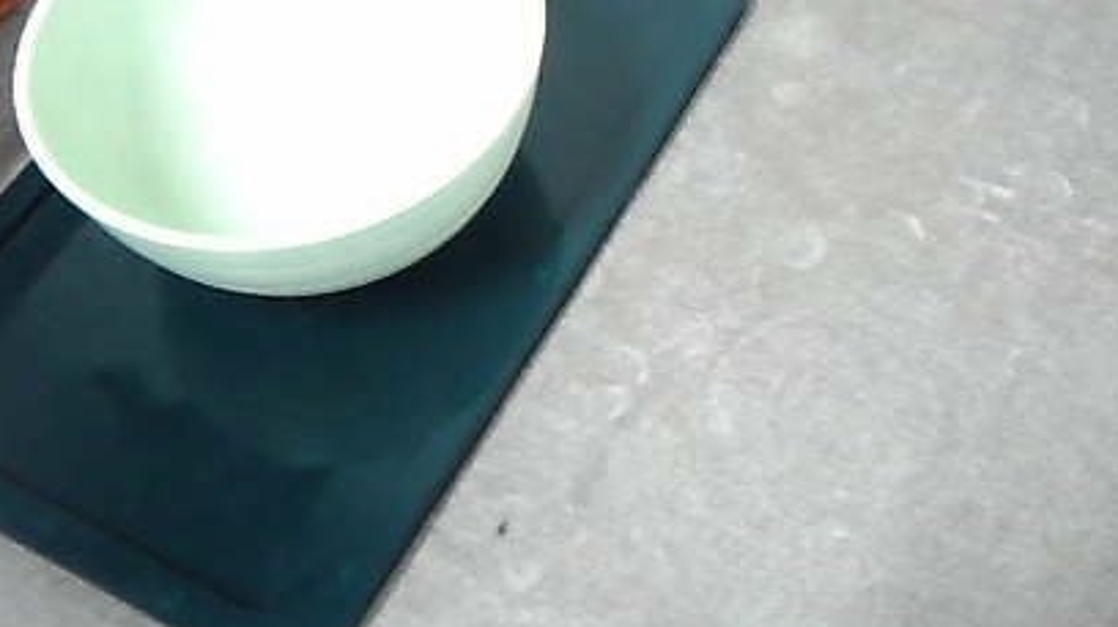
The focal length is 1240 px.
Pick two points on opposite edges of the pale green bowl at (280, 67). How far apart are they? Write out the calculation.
Real size ~ 13.1 cm
Edge pixels: (32, 18), (527, 117)
Size in pixels = sqrt((527 - 32)**2 + (117 - 18)**2) = 505 px
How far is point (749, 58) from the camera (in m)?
0.379
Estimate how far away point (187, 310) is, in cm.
34.4
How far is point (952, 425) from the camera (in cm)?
31.7
